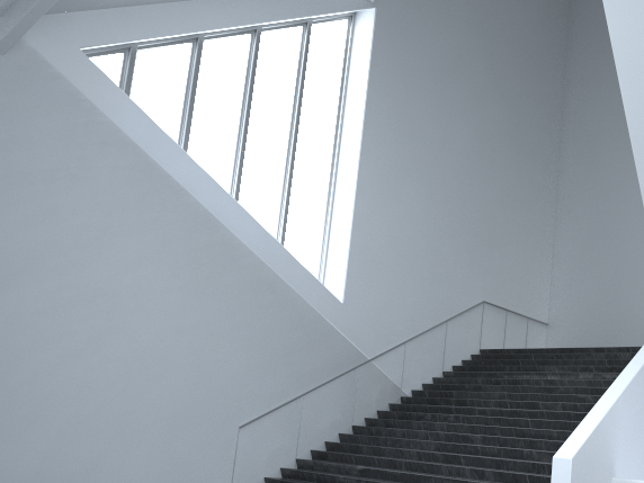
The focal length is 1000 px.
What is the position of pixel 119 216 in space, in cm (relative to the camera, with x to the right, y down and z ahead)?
(-284, -35, 1452)

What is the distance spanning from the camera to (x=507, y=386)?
18479 mm

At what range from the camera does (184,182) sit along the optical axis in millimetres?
15492

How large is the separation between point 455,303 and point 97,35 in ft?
33.9

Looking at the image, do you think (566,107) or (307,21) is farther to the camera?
(566,107)

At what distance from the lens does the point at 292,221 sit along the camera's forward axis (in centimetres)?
1838

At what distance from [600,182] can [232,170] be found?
11364 millimetres

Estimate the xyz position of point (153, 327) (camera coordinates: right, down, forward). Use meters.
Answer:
(-2.45, 1.26, 14.93)

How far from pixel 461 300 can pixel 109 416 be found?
9.70 meters

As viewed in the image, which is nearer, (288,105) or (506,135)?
(288,105)

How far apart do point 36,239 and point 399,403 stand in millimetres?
8845

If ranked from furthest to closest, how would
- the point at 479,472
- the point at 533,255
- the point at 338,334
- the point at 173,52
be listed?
1. the point at 533,255
2. the point at 338,334
3. the point at 173,52
4. the point at 479,472

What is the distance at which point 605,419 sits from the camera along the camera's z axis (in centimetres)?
1191

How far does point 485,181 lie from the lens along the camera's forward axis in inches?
898

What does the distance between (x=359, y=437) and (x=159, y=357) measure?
176 inches

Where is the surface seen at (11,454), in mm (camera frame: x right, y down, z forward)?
(-3901, 2696, 13039)

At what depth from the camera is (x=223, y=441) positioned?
16.0 meters

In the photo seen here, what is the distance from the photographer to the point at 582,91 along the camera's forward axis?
25.8 meters

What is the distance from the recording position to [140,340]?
14.7 metres

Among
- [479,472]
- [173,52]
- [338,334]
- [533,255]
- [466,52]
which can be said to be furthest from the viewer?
[533,255]

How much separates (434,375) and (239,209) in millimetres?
6649

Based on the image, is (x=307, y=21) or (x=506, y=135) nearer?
(x=307, y=21)

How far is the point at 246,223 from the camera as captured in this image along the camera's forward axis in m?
16.5
